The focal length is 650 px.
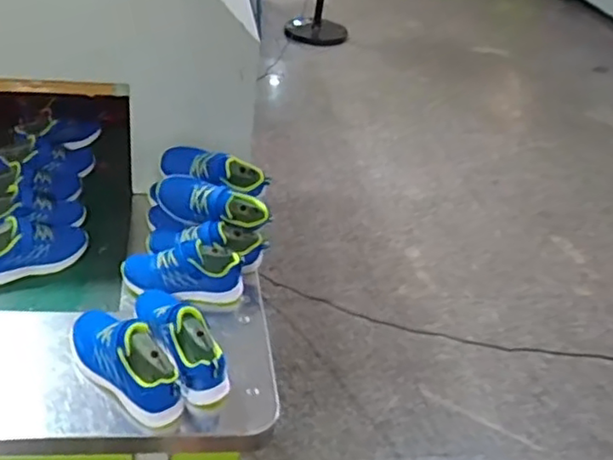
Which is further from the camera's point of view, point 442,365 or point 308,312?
point 308,312

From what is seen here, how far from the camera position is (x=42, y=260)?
115.6cm

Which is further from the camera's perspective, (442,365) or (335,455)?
(442,365)

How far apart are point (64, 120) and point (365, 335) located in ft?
3.92

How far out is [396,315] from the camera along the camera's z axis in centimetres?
242.0

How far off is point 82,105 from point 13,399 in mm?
864

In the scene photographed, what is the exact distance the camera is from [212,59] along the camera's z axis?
4.126ft

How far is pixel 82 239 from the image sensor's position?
1224mm

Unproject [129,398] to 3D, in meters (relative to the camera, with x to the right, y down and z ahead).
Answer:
(-0.255, 0.242, 0.914)

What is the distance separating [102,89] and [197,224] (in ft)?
1.08

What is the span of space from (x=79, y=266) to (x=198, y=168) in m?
0.30

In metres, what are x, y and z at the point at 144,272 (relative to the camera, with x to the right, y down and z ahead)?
(-0.284, 0.075, 1.113)

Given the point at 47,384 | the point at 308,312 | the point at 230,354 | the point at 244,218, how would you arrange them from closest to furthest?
the point at 47,384
the point at 230,354
the point at 244,218
the point at 308,312

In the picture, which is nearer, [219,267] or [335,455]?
[219,267]

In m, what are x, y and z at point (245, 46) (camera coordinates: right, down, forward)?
(-0.117, -0.349, 1.208)

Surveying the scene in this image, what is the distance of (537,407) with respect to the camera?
206.9 cm

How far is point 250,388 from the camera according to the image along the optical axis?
0.99m

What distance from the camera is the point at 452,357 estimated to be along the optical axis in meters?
2.14

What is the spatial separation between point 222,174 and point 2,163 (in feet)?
1.72

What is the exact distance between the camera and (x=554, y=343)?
93.22 inches

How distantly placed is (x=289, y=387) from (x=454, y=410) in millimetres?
510

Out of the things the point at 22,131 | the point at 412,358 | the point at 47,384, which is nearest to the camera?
the point at 47,384

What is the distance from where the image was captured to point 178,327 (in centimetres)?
94.2
